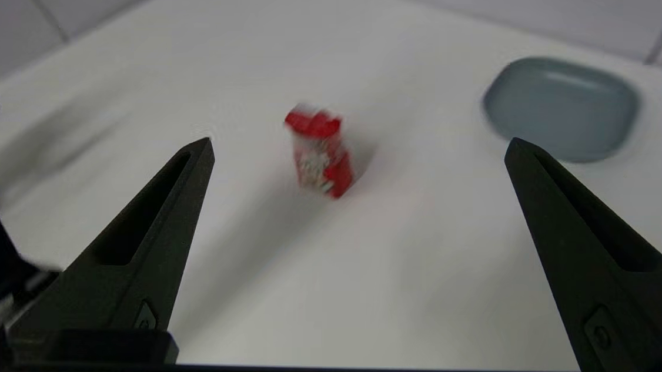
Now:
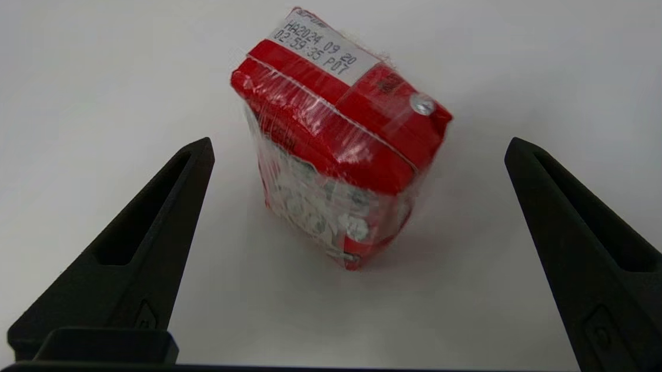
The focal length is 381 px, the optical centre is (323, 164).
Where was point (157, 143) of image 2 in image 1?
[250, 181]
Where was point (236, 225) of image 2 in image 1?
[293, 206]
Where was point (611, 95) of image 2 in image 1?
[469, 121]
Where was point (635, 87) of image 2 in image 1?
[480, 115]
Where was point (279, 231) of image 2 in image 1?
[313, 204]
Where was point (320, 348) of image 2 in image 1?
[337, 244]
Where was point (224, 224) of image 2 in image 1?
[287, 206]
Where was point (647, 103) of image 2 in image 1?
[487, 121]
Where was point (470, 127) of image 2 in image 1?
[399, 147]
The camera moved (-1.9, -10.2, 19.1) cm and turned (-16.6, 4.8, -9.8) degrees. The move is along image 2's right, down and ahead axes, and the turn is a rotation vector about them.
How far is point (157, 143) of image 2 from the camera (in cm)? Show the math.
Same point in image 1: (250, 181)
Lens distortion: small
Without the rotation = (250, 181) rotated by (16.6, -4.8, 9.8) degrees = (221, 52)
Parallax in y = 52 - 143 = -91 px
Pixels from centre = 52 - 164 = -112 px
Depth = (focal length × move down - pixels from centre × move ahead) / parallax = (381 × (-10.2) - (-112) × 19.1) / (-91) = (-3886.2 - (-2139.2)) / (-91) = -1747 / (-91) = 19.2 cm
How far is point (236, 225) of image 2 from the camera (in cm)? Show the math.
Same point in image 1: (293, 206)
Lens distortion: small
Without the rotation = (293, 206) rotated by (16.6, -4.8, 9.8) degrees = (263, 86)
Parallax in y = 86 - 225 = -139 px
Pixels from centre = 86 - 164 = -78 px
Depth = (focal length × move down - pixels from centre × move ahead) / parallax = (381 × (-10.2) - (-78) × 19.1) / (-139) = (-3886.2 - (-1489.8)) / (-139) = -2396.4 / (-139) = 17.2 cm
